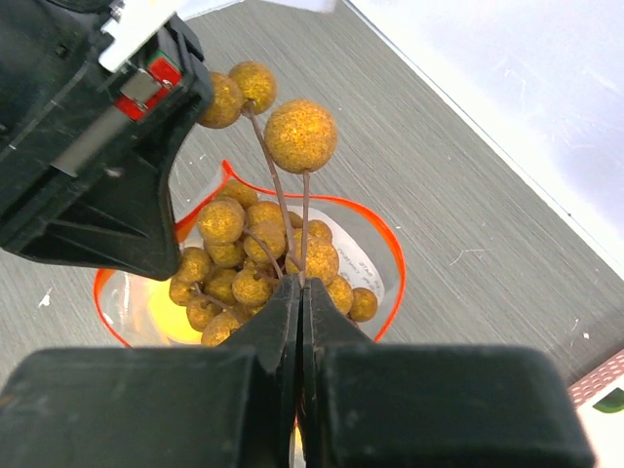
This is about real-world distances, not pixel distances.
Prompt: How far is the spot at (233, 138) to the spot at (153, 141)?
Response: 15.8 inches

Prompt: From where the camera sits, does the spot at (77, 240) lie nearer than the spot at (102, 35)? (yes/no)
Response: no

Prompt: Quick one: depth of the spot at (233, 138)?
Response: 20.6 inches

